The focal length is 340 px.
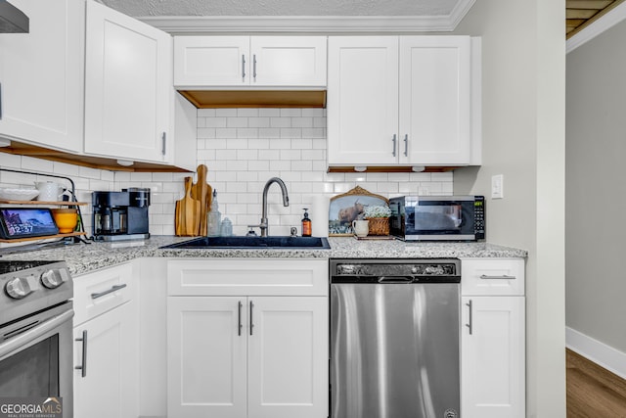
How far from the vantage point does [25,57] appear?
1.36 meters

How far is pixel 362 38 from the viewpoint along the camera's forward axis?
2014 mm

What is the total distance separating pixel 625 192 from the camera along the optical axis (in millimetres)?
2301

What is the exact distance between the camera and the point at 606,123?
245 centimetres

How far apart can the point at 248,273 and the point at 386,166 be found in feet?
3.67

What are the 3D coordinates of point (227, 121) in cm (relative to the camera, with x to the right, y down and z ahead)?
(-62, -63, 242)

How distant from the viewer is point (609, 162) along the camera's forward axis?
95.5 inches

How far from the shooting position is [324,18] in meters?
2.35

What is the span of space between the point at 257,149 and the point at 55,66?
1.21 m

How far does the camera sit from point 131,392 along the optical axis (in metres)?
1.61

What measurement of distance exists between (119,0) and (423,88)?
79.7 inches

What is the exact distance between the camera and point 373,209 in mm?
2244

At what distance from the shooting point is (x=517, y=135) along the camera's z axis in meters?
1.70

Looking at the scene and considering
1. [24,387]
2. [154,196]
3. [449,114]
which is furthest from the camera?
[154,196]

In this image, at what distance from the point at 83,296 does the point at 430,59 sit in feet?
7.05

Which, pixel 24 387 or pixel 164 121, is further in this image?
pixel 164 121

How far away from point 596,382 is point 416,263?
169cm

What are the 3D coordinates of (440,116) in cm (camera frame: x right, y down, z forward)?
(77, -56, 203)

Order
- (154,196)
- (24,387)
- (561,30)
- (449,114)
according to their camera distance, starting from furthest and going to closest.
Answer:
1. (154,196)
2. (449,114)
3. (561,30)
4. (24,387)

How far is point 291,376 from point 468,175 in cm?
163

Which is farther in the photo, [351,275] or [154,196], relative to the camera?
[154,196]

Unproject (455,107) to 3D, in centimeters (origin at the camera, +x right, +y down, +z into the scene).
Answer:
(86, -62, 203)

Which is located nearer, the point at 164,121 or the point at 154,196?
the point at 164,121
